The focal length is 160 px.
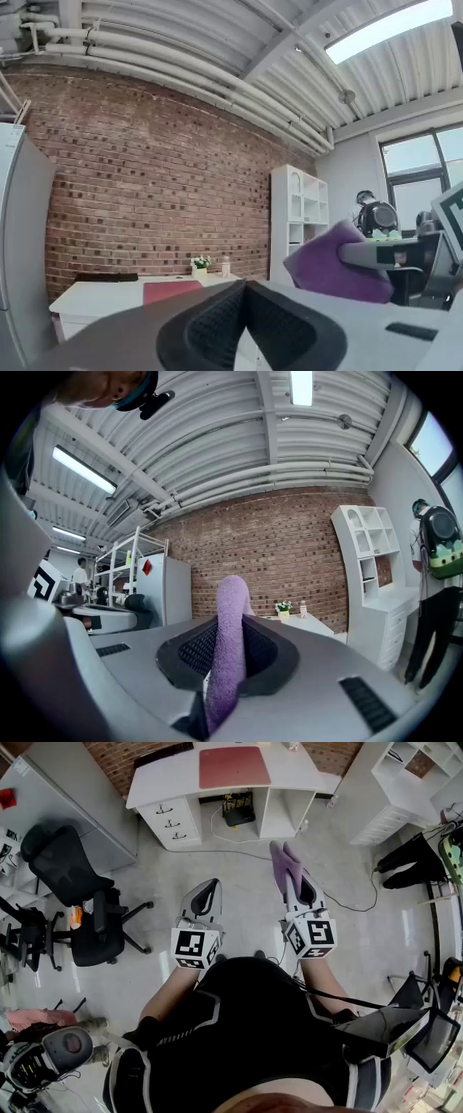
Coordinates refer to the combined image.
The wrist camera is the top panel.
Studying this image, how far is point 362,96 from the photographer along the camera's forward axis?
169.7cm

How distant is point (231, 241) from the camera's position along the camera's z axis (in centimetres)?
152.2

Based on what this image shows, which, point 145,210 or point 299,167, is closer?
point 145,210

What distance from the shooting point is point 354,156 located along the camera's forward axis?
2.197 m

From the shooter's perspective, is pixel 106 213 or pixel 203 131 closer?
pixel 106 213

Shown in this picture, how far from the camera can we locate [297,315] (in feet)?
0.172

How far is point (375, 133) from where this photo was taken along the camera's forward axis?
194.5cm

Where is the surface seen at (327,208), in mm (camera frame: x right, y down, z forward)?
(1485, 327, 2150)

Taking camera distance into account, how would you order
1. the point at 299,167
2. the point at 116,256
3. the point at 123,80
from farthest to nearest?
the point at 299,167, the point at 123,80, the point at 116,256

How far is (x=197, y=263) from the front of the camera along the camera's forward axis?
114.1 cm

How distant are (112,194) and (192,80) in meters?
1.231

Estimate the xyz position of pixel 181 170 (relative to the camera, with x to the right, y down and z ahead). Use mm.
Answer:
(-457, -137, 1415)

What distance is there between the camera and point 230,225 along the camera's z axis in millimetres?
1561

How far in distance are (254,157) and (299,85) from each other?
110.6 centimetres

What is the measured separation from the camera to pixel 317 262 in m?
0.185

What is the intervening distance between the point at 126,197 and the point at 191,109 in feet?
3.556

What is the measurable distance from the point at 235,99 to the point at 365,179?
2226 mm
